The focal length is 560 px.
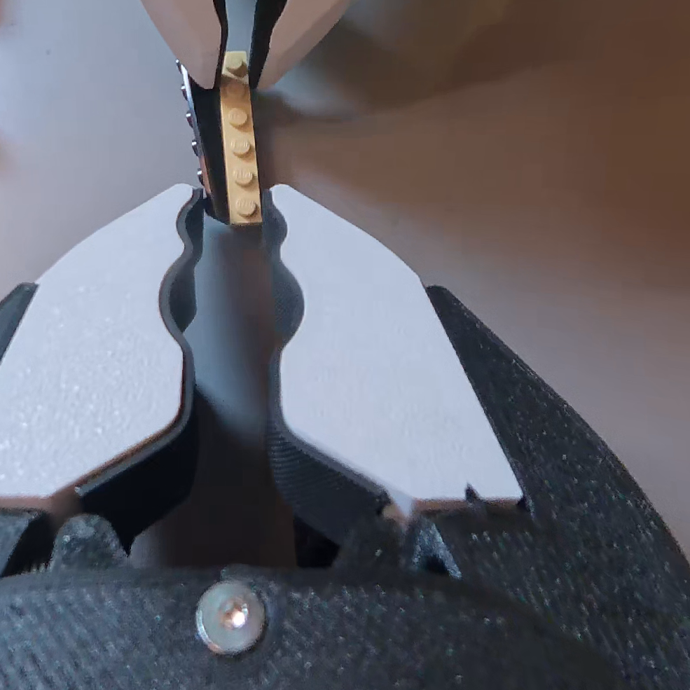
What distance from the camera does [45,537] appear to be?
0.063 m

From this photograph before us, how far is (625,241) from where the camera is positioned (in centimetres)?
16.5

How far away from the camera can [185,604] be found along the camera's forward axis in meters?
0.055

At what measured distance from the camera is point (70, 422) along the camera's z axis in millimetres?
70

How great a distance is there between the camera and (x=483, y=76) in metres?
0.160

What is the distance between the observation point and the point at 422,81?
0.157 metres

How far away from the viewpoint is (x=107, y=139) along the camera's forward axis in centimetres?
13.9

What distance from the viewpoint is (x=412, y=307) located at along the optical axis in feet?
0.313

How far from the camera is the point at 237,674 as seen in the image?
52 mm
